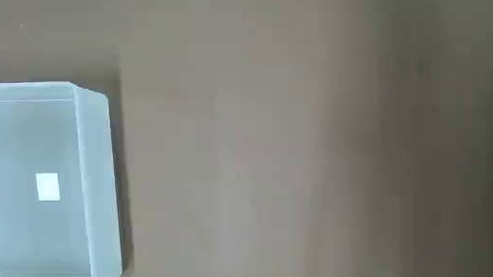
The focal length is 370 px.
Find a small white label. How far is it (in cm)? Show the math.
Pixel: (48, 183)
Endpoints: (47, 173), (47, 201)
Apparent size = 201 - 173 = 28 px
Physical size: about 4.7 cm
Distance = focal length * physical size / apparent size = 370 * 4.7 / 28 = 62.1 cm
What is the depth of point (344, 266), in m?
0.617
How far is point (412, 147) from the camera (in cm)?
58.8
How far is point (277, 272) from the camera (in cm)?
62.2
